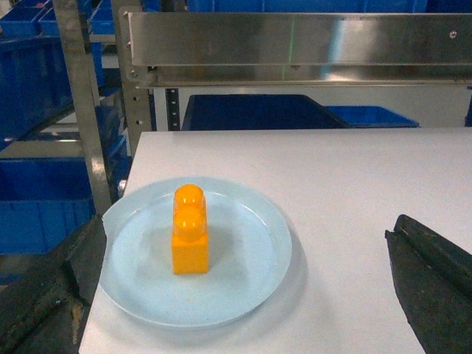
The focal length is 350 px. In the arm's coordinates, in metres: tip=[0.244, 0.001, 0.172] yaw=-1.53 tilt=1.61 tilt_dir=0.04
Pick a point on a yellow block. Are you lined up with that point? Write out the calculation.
Yellow block: at (189, 229)
Going straight down, the gripper lands: below the picture
Error right in the picture ≈ -0.029 m
Error up in the picture ≈ 0.142 m
Picture right, in the arm's axes = (cos(yaw), sin(yaw)) = (cos(-1.53), sin(-1.53)) = (0.041, -0.999)
Picture up, in the arm's axes = (-sin(yaw), cos(yaw)) = (0.999, 0.041)
Move = error right × picture right + error up × picture up = -0.029 × (0.041, -0.999) + 0.142 × (0.999, 0.041) = (0.141, 0.035) m
Goal = tip + move = (0.244, 0.001) + (0.141, 0.035) = (0.385, 0.036) m
Length of the move = √(0.141² + 0.035²) = 0.145 m
Lined up (within 0.02 m)? 0.145 ≥ 0.02, so no
